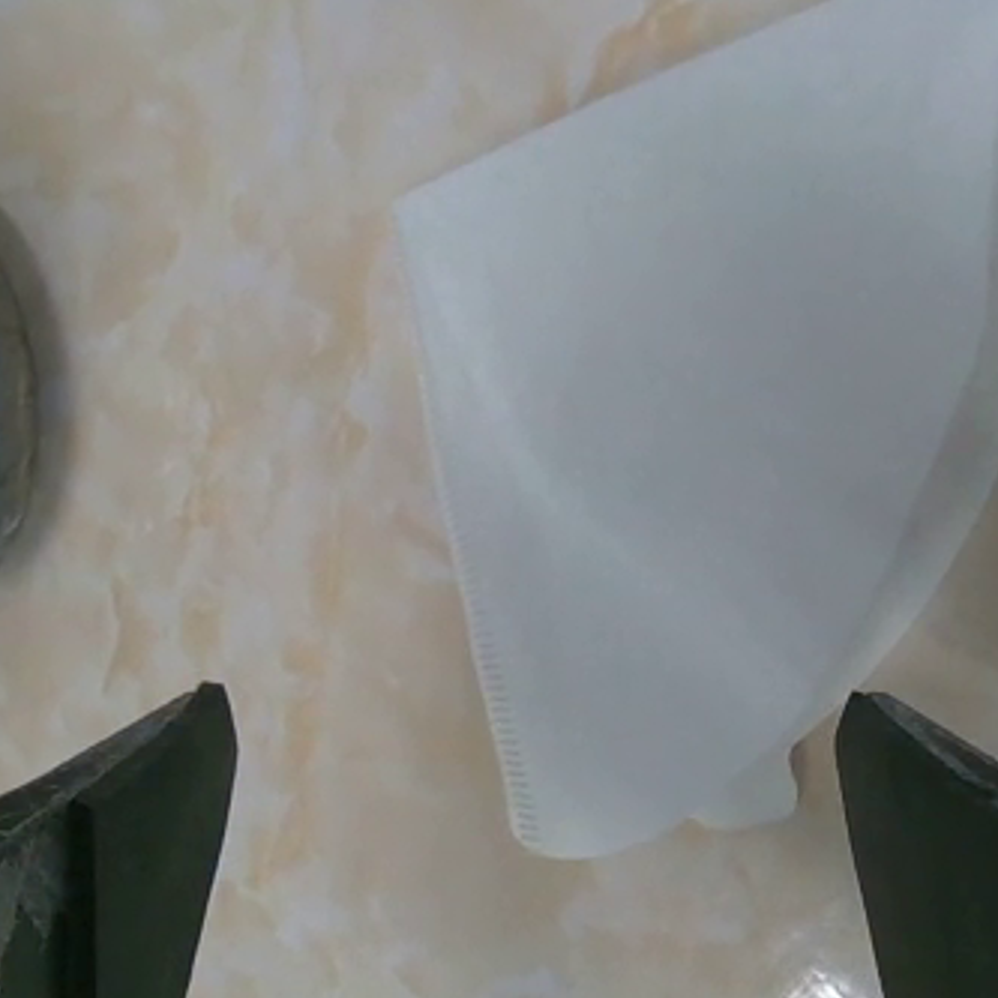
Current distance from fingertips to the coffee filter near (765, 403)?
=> ~2.3 inches
